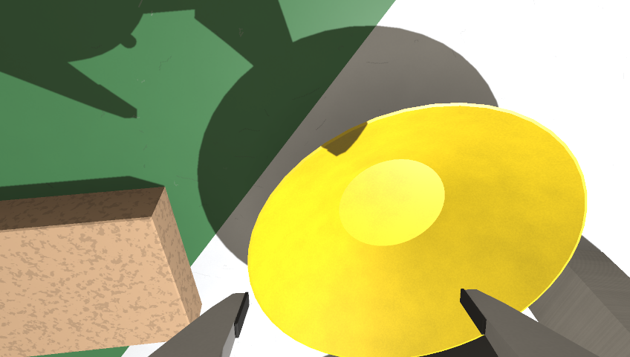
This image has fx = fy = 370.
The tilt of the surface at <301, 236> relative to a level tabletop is 43 degrees.
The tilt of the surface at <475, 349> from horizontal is 90 degrees.
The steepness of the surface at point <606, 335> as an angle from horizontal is 90 degrees.
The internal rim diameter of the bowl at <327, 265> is 16.0 cm.
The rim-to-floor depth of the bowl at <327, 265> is 4.6 cm.
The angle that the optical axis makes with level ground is 57 degrees.
